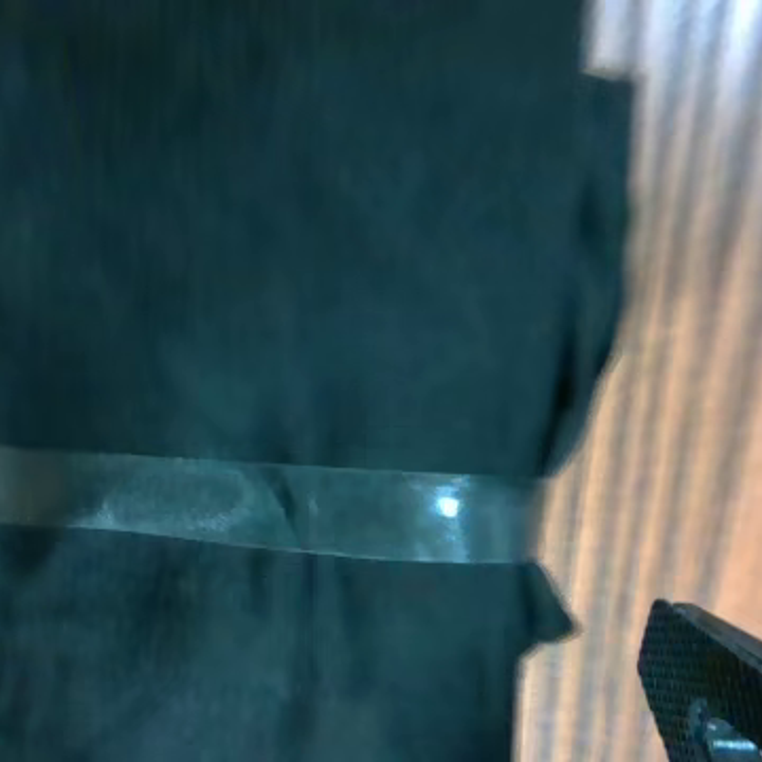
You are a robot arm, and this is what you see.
Q: Report the horizontal and vertical correction that brings the gripper in line with the black garment near <252, 219>. Report lengths in centimeters.
A: 1.5 cm to the left, then 4.3 cm up
Q: What's the approach distance from the fingertips to the black garment near <252, 219> in centimeters?
A: 6.4 cm
